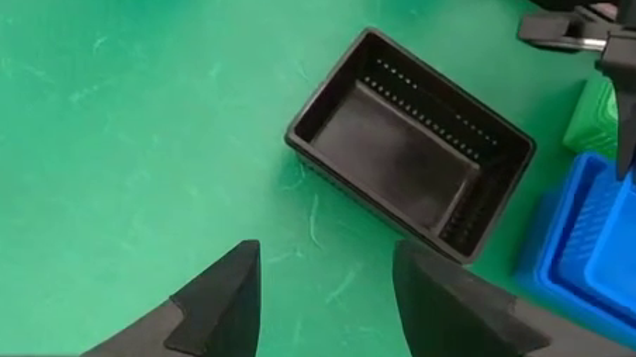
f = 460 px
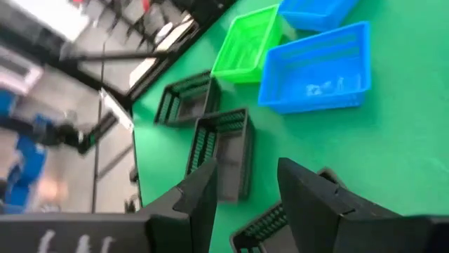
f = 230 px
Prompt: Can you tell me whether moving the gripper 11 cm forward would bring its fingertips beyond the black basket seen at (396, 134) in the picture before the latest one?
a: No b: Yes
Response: a

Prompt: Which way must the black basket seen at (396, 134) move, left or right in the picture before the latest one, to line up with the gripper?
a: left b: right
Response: a

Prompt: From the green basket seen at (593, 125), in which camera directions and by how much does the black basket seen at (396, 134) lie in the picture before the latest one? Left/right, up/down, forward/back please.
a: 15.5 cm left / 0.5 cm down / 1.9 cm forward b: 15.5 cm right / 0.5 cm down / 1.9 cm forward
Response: a

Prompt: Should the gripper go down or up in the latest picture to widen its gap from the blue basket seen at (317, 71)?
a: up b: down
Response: b

